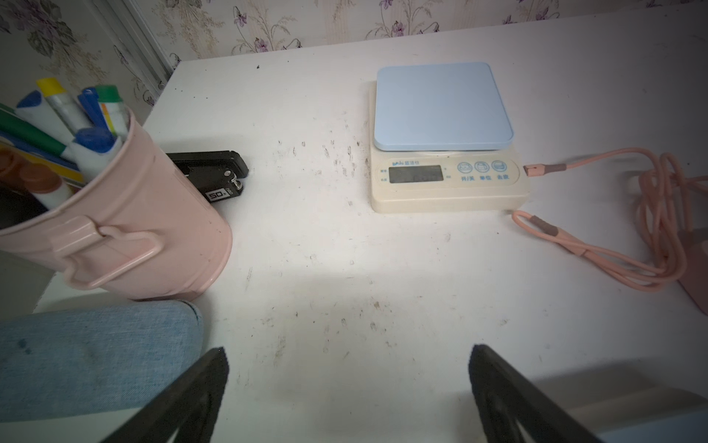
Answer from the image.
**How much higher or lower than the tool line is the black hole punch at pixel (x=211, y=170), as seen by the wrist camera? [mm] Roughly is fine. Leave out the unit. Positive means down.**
-17

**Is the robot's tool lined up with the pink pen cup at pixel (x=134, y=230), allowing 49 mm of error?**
No.

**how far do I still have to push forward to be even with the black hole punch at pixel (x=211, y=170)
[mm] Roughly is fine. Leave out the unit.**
176

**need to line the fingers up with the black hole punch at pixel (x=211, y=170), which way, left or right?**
left

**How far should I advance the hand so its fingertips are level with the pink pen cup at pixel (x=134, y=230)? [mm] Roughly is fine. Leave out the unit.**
58

